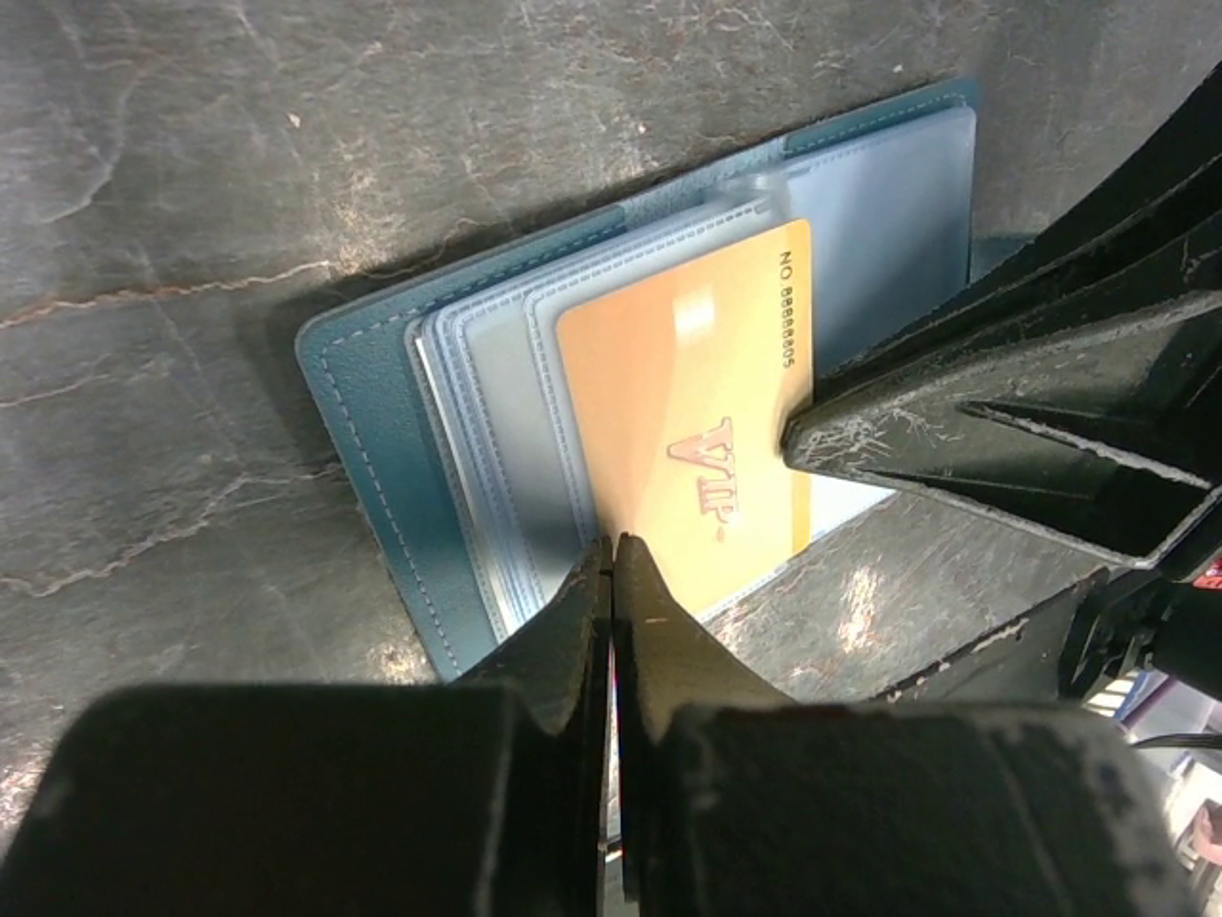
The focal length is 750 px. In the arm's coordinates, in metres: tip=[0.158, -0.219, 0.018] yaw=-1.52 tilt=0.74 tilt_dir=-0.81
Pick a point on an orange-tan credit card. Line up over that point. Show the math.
Orange-tan credit card: pixel (690, 371)
Spot straight below the gripper: (579, 534)
Gap right in the picture ≈ 0.018 m
Gap up in the picture ≈ 0.036 m
Picture right, in the arm's axes = (cos(yaw), sin(yaw)) = (cos(-1.52), sin(-1.52)) = (0.051, -0.999)
Picture up, in the arm's axes = (-sin(yaw), cos(yaw)) = (0.999, 0.051)
Move = gap right × picture right + gap up × picture up = 0.018 × (0.051, -0.999) + 0.036 × (0.999, 0.051) = (0.037, -0.016) m
Goal = tip + move = (0.158, -0.219) + (0.037, -0.016) = (0.195, -0.235) m
Distance to move = √(0.037² + (-0.016)²) = 0.040 m
Lined up to begin with (within 0.02 m)? 0.040 ≥ 0.02, so no
